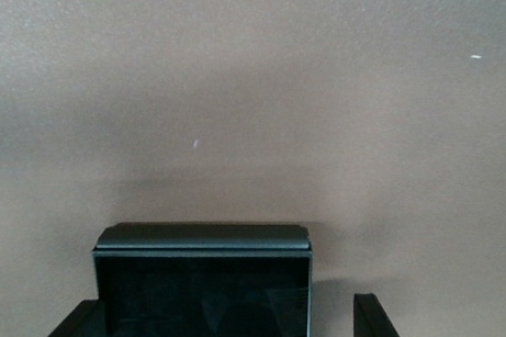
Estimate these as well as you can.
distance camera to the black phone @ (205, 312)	14 cm
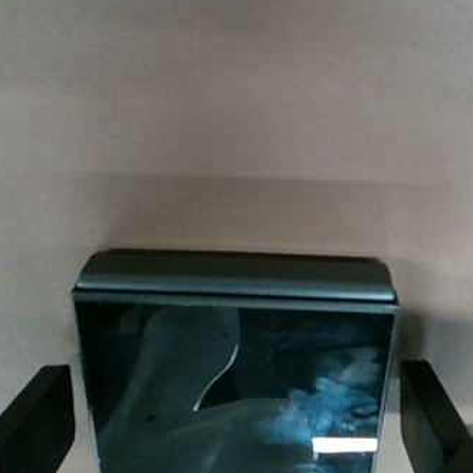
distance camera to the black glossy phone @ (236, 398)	13 cm
